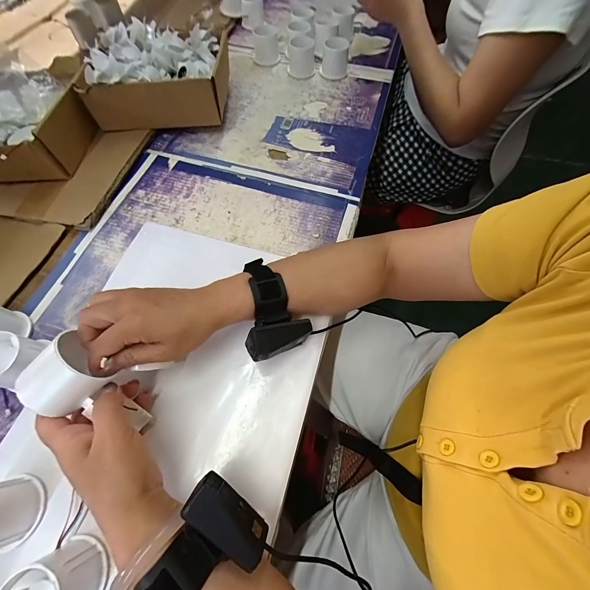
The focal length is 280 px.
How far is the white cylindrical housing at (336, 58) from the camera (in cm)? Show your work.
Edge pixels: (337, 36), (332, 80)
True size ≈ 9.0 cm
Size in the image = √((337 - 332)² + (80 - 36)²) = 44 px
Depth = focal length × true size / size in the image = 280 × 9.0 / 44 = 57.3 cm
